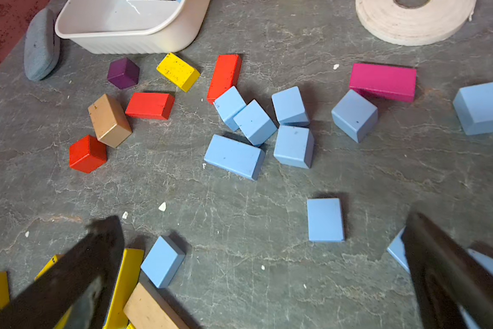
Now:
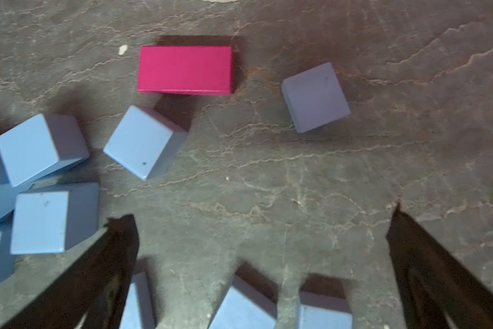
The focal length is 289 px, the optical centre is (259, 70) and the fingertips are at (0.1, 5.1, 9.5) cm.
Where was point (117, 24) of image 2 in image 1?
[333, 52]
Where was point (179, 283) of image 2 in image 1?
[364, 216]
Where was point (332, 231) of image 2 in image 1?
out of view
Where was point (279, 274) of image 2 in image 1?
[447, 233]
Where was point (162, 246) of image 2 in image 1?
[354, 188]
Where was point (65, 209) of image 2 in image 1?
[306, 139]
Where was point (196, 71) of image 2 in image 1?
[390, 81]
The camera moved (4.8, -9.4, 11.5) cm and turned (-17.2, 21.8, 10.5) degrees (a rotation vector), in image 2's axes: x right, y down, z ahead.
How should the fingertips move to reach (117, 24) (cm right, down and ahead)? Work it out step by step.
In image 1: (333, 52)
Lens distortion: small
Corrected for the turn = (333, 52) rotated by (17.2, -21.8, -10.5) degrees = (209, -43)
Parallax in x = 209 - 117 = 92 px
Pixels from centre = 209 - 259 = -50 px
Depth = (focal length * move right - pixels from centre * move ahead) / parallax = (289 * 4.8 - (-50) * 11.5) / 92 = (1387.2 - (-575)) / 92 = 1962.2 / 92 = 21.3 cm
Right of the camera ≈ -10.5 cm
Down from the camera ≈ -3.2 cm
Offset = (right, down, depth) - fingertips = (-10.5, -3.2, 21.3) - (0.1, 5.1, 9.5) = (-10.6, -8.3, 11.8) cm
Between the fingers? no
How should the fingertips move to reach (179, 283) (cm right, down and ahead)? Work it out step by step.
In image 1: (364, 216)
Lens distortion: small
Corrected for the turn = (364, 216) rotated by (17.2, -21.8, -10.5) degrees = (259, 104)
Parallax in y = 104 - 283 = -179 px
Pixels from centre = 104 - 70 = 34 px
Depth = (focal length * move down - pixels from centre * move ahead) / parallax = (289 * (-9.4) - 34 * 11.5) / (-179) = (-2716.6 - 391) / (-179) = -3107.6 / (-179) = 17.4 cm
Right of the camera ≈ -4.8 cm
Down from the camera ≈ 12.0 cm
Offset = (right, down, depth) - fingertips = (-4.8, 12.0, 17.4) - (0.1, 5.1, 9.5) = (-4.9, 6.9, 7.9) cm
Between the fingers? no
